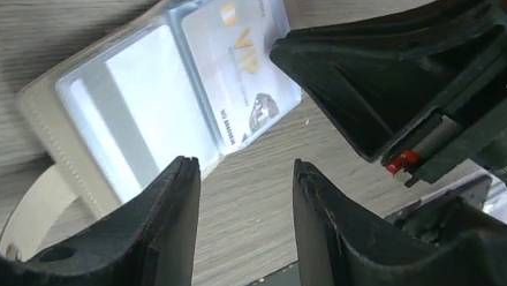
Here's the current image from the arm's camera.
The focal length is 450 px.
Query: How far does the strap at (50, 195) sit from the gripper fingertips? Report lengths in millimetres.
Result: 103 millimetres.
